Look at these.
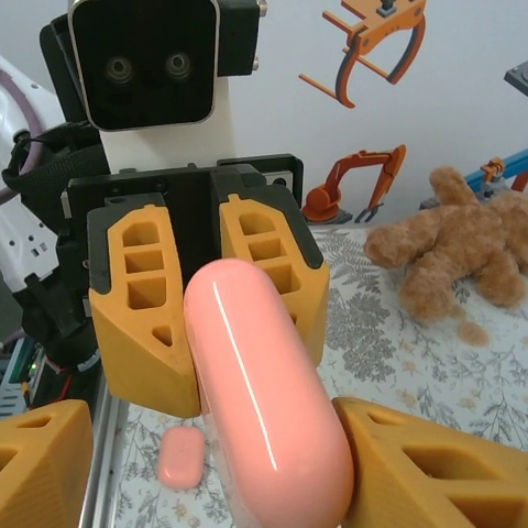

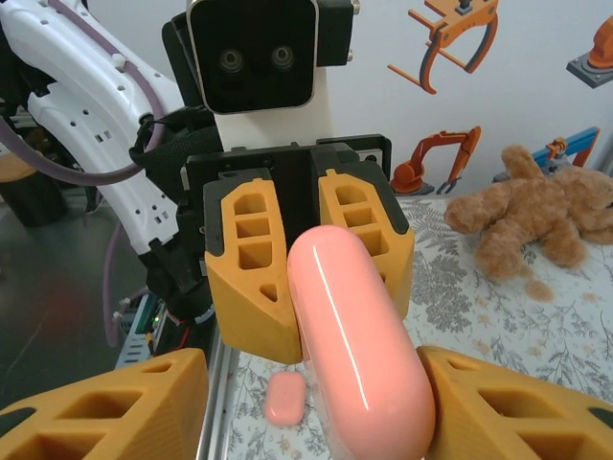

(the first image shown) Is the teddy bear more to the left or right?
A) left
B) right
B
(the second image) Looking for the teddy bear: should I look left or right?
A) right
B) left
A
